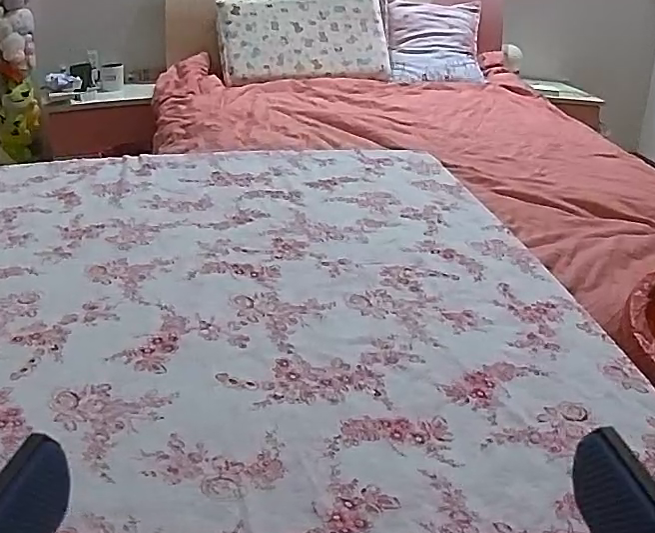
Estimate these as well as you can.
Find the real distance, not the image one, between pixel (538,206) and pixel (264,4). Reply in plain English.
I'd say 146.8 centimeters.
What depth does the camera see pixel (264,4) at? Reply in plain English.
Looks like 223.3 centimeters.
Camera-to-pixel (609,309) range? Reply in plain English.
Approximately 91.2 centimeters.
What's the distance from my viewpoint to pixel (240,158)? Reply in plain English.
Maybe 67.4 centimeters.
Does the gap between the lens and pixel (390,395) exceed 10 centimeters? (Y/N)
Y.
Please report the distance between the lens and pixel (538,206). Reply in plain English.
I'd estimate 130.5 centimeters.
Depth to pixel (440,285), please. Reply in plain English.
Looks like 44.7 centimeters.
